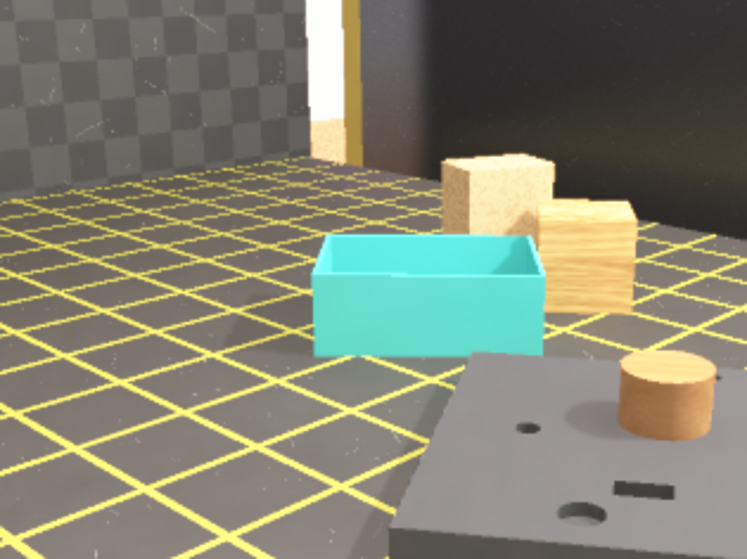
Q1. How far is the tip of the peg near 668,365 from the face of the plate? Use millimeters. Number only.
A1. 26

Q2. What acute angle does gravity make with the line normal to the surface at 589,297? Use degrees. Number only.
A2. 90

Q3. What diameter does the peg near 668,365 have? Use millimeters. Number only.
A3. 40

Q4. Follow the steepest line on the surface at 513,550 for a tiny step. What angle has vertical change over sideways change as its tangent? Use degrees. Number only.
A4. 88

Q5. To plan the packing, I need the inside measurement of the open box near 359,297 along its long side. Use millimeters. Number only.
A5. 121

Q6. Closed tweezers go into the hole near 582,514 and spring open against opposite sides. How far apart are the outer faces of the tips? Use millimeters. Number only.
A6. 18

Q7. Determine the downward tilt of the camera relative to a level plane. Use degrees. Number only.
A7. 16

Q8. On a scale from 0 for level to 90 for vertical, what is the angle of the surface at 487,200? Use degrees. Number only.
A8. 90

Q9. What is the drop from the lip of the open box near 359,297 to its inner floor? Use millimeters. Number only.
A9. 44

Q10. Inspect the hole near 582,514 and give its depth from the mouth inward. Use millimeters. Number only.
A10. 6

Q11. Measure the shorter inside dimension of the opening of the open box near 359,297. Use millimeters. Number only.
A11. 87

